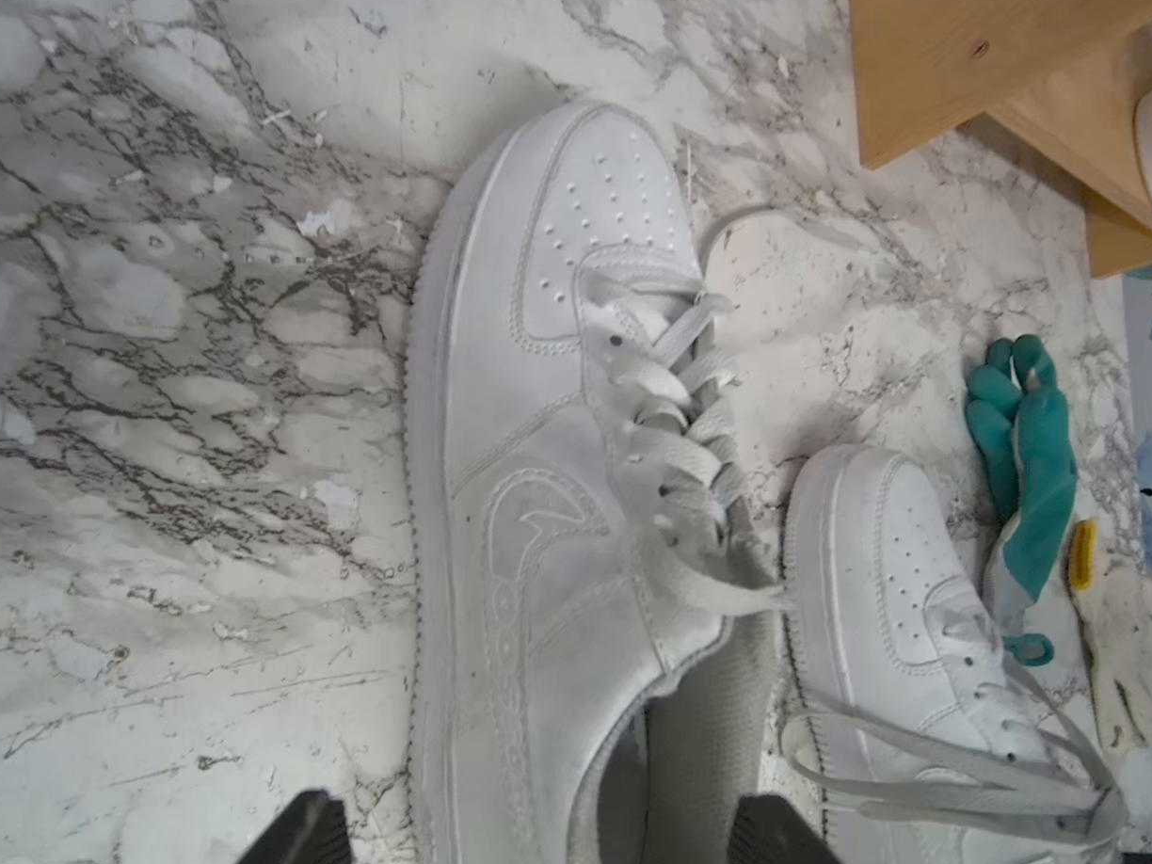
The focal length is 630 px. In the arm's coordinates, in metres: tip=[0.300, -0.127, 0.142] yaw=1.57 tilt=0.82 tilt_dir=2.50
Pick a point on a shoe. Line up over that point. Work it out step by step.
Shoe: at (595, 576)
Going straight down, the gripper lands at: (319, 687)
Gap right in the image ≈ 0.048 m
Gap up in the image ≈ 0.033 m
Image right, in the arm's axes = (cos(yaw), sin(yaw)) = (cos(1.57), sin(1.57)) = (0.001, 1.000)
Image up, in the arm's axes = (-sin(yaw), cos(yaw)) = (-1.000, 0.001)
Move = gap right × image right + gap up × image up = 0.048 × (0.001, 1.000) + 0.033 × (-1.000, 0.001) = (-0.033, 0.048) m
Target = tip + move = (0.300, -0.127) + (-0.033, 0.048) = (0.267, -0.079) m
Length of the move = √((-0.033)² + 0.048²) = 0.058 m
Lined up to begin with (within 0.02 m)? 0.058 ≥ 0.02, so no
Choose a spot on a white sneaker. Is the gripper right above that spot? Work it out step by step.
White sneaker: at (971, 839)
Going straight down, the gripper lands at: (319, 687)
Gap right in the image ≈ 0.244 m
Gap up in the image ≈ -0.068 m
Image right, in the arm's axes = (cos(yaw), sin(yaw)) = (cos(1.57), sin(1.57)) = (0.001, 1.000)
Image up, in the arm's axes = (-sin(yaw), cos(yaw)) = (-1.000, 0.001)
Move = gap right × image right + gap up × image up = 0.244 × (0.001, 1.000) + (-0.068) × (-1.000, 0.001) = (0.068, 0.244) m
Target = tip + move = (0.300, -0.127) + (0.068, 0.244) = (0.368, 0.117) m
Length of the move = √(0.068² + 0.244²) = 0.253 m
Lined up (within 0.02 m)? 0.253 ≥ 0.02, so no
